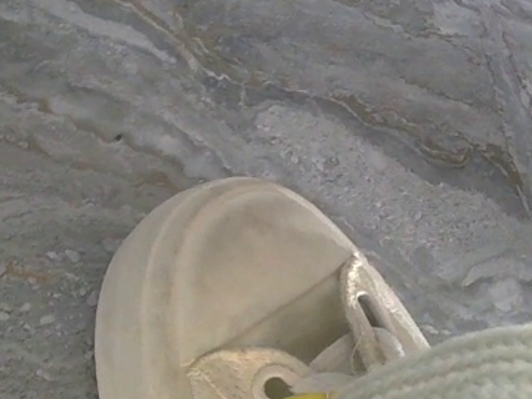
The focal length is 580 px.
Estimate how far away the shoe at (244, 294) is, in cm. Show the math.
Actual size ~ 8.9 cm
Opposite edges: (94, 352), (358, 251)
Apparent size = sqrt((358 - 94)**2 + (352 - 251)**2) = 283 px
Depth = focal length * actual size / apparent size = 580 * 8.9 / 283 = 18.2 cm
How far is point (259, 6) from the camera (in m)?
0.31
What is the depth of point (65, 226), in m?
0.20
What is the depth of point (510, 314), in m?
0.28
